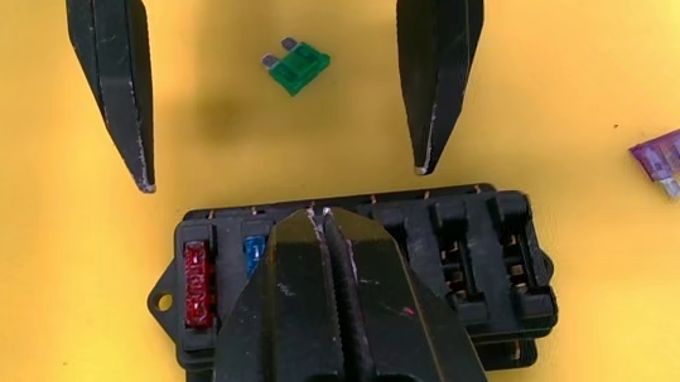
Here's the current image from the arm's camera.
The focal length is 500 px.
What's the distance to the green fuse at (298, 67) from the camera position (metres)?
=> 0.169 metres.
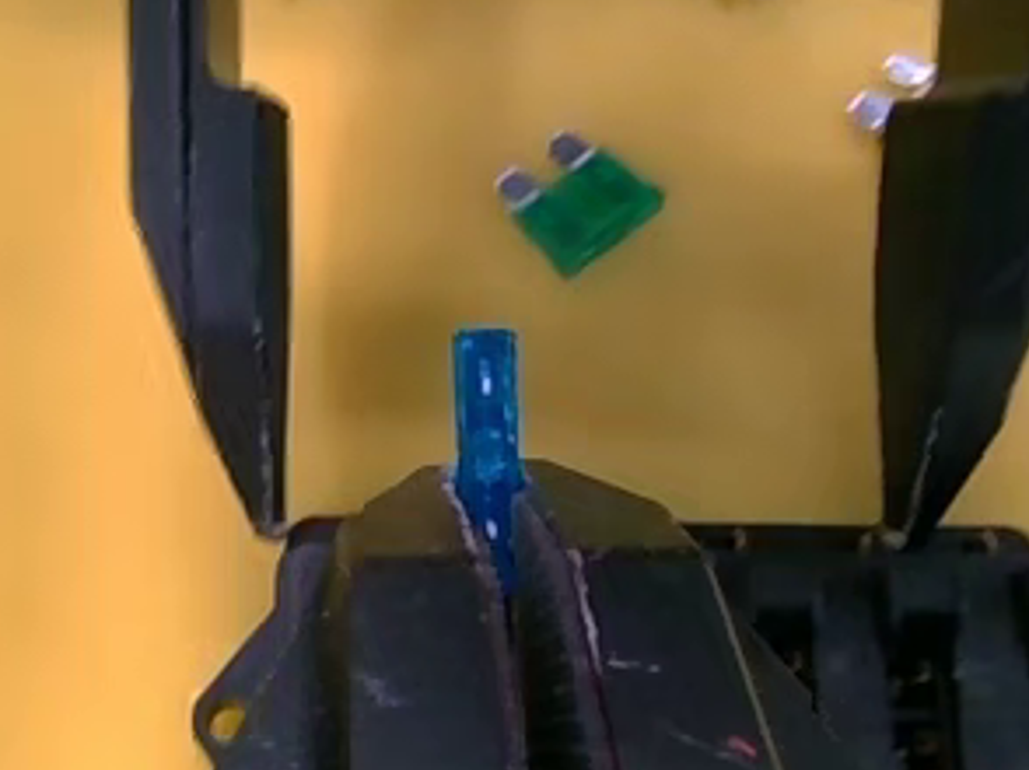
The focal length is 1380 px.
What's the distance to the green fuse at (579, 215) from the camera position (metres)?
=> 0.195 metres.
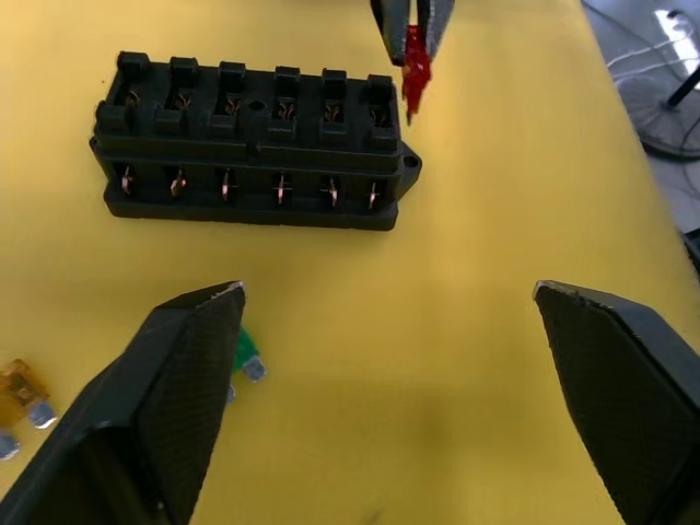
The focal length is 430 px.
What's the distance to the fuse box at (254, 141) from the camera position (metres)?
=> 0.128 metres.
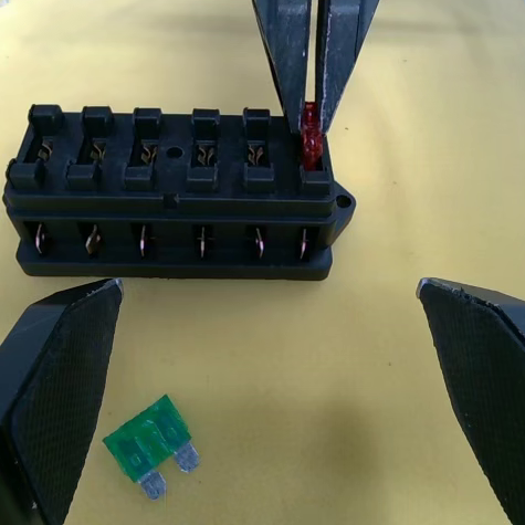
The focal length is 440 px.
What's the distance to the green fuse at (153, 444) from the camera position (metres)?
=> 0.102 metres.
